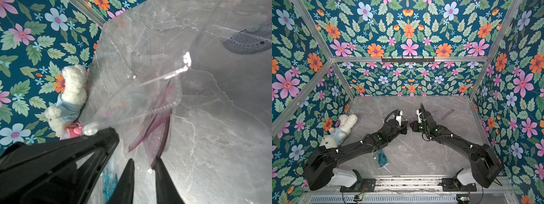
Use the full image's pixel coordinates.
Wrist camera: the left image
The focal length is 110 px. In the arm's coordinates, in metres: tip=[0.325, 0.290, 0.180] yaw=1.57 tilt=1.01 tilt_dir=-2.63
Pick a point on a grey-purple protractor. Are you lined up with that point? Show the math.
Grey-purple protractor: at (259, 35)
Where the gripper would land if lowered straight down: (196, 154)
Gap right in the picture ≈ 0.136 m
Gap up in the picture ≈ 0.189 m
Picture right, in the arm's axes = (cos(yaw), sin(yaw)) = (cos(1.57), sin(1.57)) = (0.001, 1.000)
Picture up, in the arm's axes = (-sin(yaw), cos(yaw)) = (-1.000, 0.001)
Move = gap right * picture right + gap up * picture up = 0.136 * (0.001, 1.000) + 0.189 * (-1.000, 0.001) = (-0.189, 0.136) m
New position = tip + move = (0.325, 0.290) + (-0.189, 0.136) = (0.136, 0.426) m
Distance to move = sqrt((-0.189)^2 + 0.136^2) = 0.233 m
Lined up (within 0.02 m)? 0.233 >= 0.02, so no
